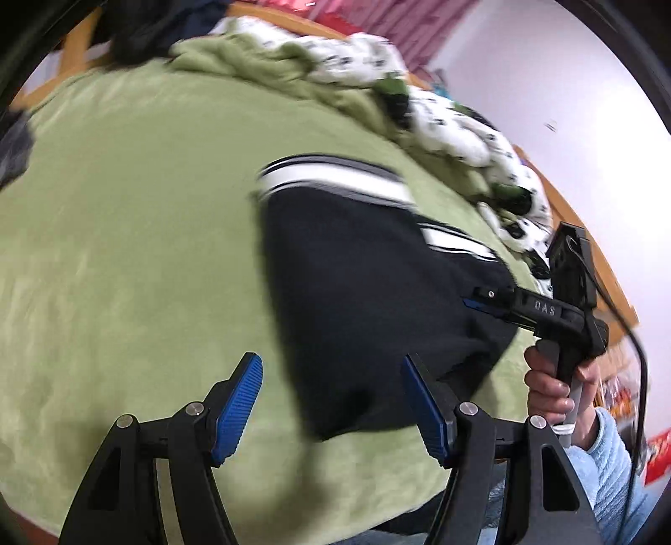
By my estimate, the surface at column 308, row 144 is 42.0 centimeters from the camera.
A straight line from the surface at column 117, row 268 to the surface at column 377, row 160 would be 55.3 centimeters long.
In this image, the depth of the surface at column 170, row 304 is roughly 16.2 centimeters.
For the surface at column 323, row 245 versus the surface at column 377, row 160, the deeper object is the surface at column 377, row 160.
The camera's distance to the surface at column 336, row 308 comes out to 19.2 centimeters.
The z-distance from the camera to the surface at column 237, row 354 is 17.0 centimeters.
